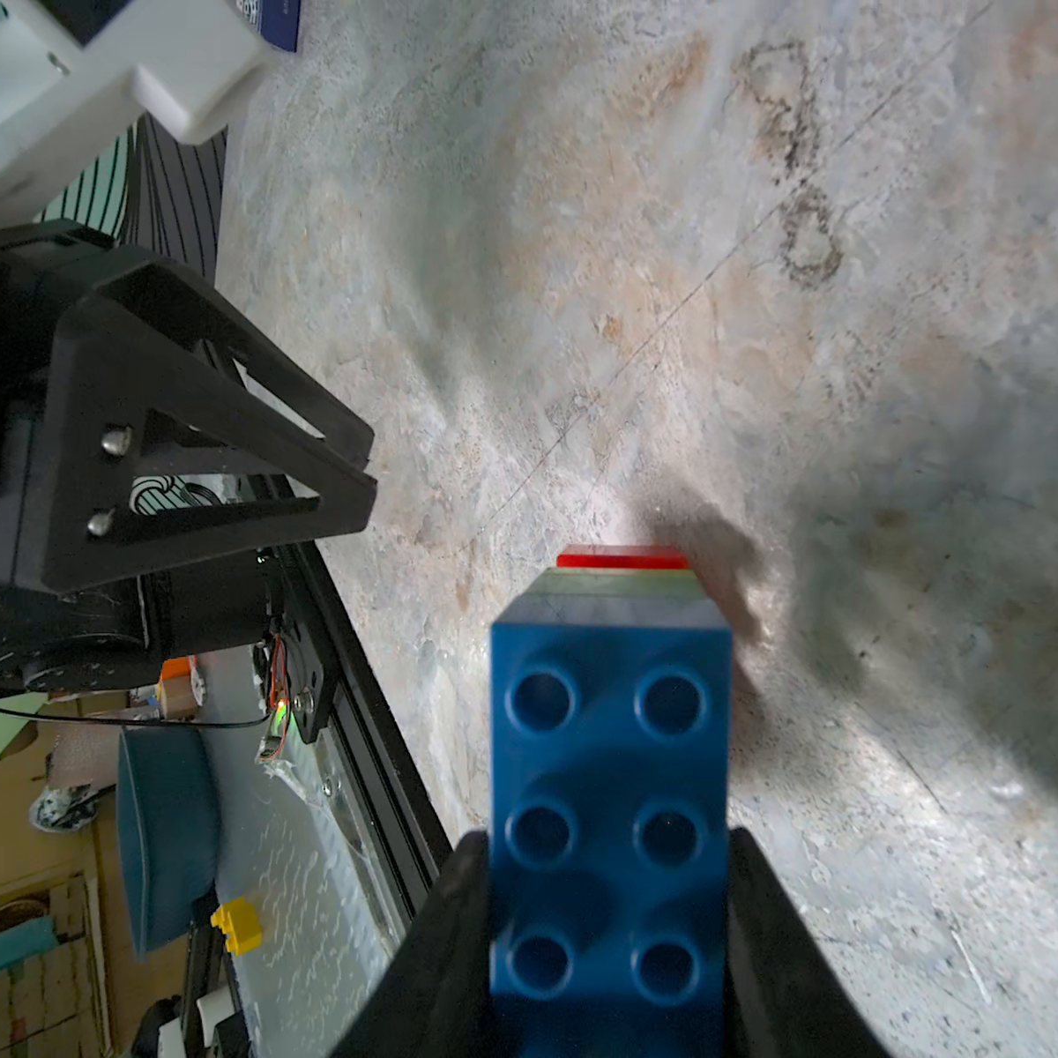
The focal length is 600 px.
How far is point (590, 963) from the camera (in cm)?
7.7
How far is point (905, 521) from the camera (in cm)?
11.2
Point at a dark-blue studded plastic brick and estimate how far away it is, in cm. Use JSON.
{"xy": [612, 648], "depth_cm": 7.9}
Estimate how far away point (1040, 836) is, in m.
0.102
